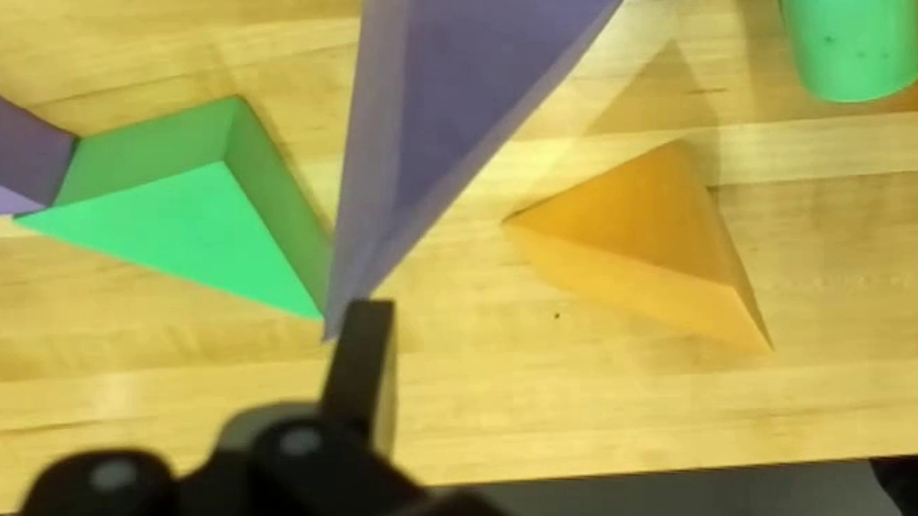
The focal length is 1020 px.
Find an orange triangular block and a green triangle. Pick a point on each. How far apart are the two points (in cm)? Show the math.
Orange triangular block: pixel (623, 239), depth ≈ 32.8 cm
Green triangle: pixel (179, 200), depth ≈ 30.9 cm
Difference across the image ≈ 13.8 cm
Depth difference = 32.8 − 30.9 = 1.9 cm
Straight-line distance = √(difference across the image² + depth difference²) = √(13.8² + 1.9²) = 13.9 cm
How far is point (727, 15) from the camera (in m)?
0.318
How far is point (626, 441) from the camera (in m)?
0.462
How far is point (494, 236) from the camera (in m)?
0.373
